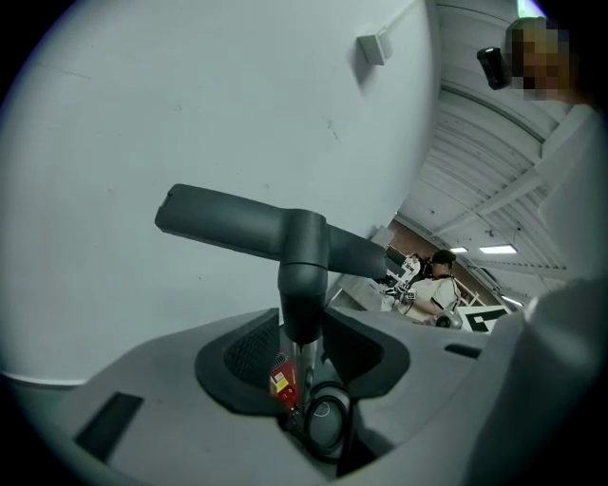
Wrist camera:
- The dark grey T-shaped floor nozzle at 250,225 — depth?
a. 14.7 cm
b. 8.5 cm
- b
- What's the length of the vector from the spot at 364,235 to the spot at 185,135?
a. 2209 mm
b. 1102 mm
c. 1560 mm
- b
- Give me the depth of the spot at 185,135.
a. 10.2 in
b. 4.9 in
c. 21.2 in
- b
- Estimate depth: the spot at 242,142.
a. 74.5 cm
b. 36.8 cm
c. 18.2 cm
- c
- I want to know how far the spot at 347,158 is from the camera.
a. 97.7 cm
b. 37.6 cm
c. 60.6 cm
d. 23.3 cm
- b
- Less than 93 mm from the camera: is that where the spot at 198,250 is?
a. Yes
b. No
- b
